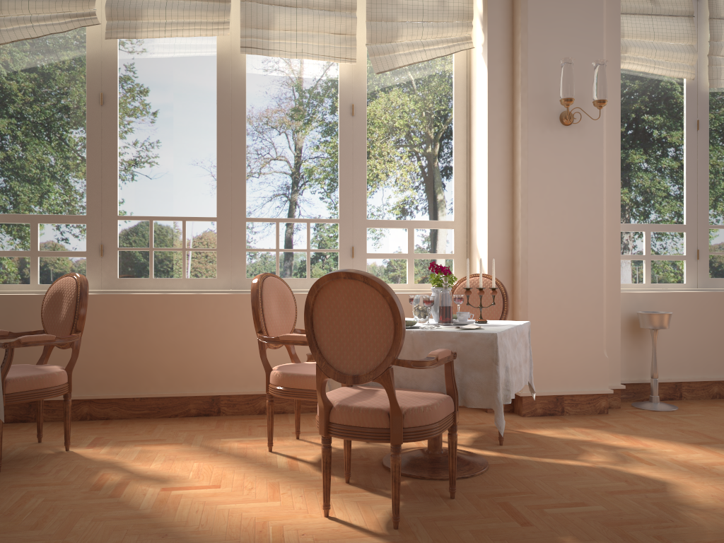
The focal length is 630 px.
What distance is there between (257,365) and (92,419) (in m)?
1.08

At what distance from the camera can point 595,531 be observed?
223cm

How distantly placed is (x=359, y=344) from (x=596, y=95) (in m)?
2.60

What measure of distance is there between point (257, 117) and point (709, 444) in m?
3.40

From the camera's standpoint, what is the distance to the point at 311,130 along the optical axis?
14.3ft

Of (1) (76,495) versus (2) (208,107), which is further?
(2) (208,107)

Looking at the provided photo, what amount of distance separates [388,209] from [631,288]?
6.41 ft

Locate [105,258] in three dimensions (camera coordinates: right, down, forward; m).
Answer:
(-1.69, -0.14, 4.13)

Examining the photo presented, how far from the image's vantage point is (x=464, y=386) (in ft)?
8.45

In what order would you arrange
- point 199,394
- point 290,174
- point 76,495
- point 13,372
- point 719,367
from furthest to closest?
point 719,367 → point 290,174 → point 199,394 → point 13,372 → point 76,495

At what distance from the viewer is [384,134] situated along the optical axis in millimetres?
4436

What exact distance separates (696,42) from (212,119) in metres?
3.64

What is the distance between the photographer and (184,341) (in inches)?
160

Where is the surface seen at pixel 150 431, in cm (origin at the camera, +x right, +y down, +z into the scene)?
(-124, 90, 368)

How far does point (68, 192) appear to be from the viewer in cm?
410

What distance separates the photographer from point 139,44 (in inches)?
164

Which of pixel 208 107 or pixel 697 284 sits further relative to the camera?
pixel 697 284

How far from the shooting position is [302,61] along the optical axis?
14.3ft

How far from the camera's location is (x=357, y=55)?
440 centimetres

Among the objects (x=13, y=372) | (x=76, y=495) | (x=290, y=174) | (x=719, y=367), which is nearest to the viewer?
(x=76, y=495)

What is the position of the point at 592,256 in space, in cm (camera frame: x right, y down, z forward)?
(153, -15, 414)

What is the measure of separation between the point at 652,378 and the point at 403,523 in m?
2.81
